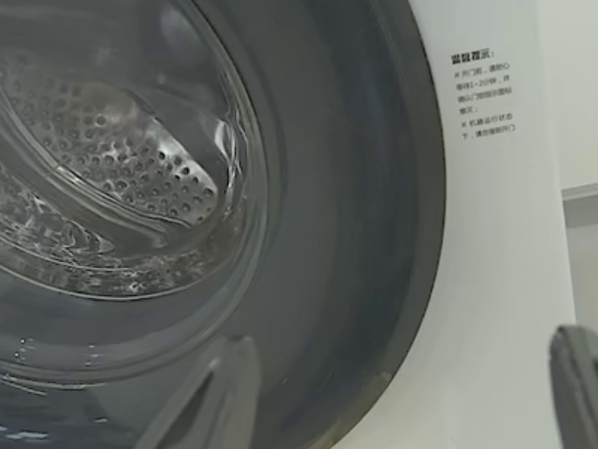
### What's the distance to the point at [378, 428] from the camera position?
49.3 cm.

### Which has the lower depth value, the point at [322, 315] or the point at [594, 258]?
The point at [322, 315].

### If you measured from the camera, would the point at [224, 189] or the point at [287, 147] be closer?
The point at [287, 147].

